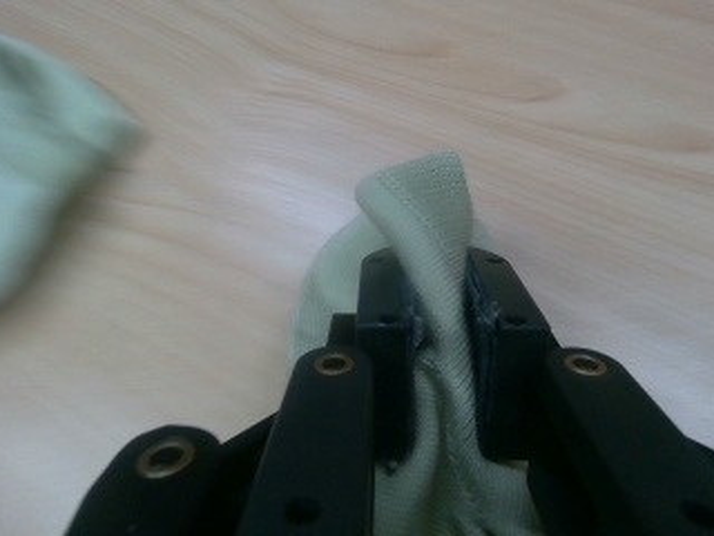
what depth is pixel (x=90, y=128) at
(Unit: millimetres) 150 mm.
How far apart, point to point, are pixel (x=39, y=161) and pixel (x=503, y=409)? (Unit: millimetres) 136 mm.
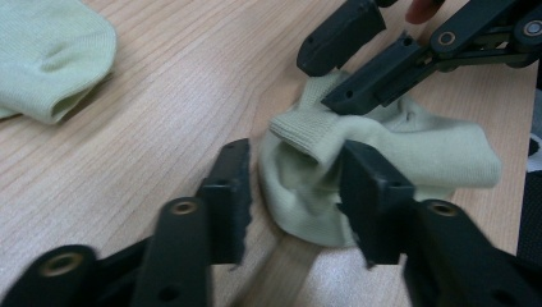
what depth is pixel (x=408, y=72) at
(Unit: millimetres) 108 mm.
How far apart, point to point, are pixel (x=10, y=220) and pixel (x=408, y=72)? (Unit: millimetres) 149 mm.
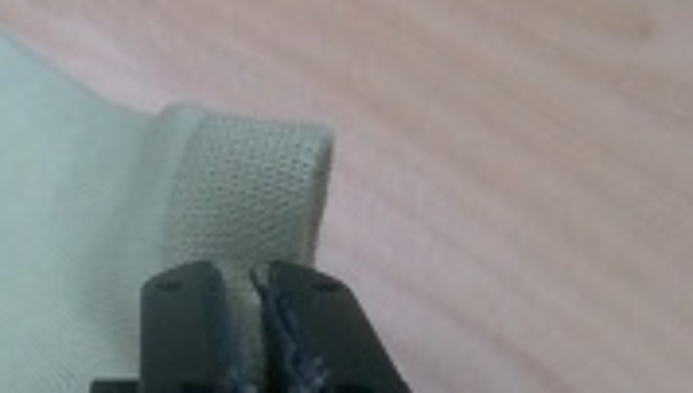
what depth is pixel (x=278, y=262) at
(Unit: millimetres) 101 mm.
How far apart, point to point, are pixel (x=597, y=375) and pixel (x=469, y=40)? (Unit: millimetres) 89 mm.
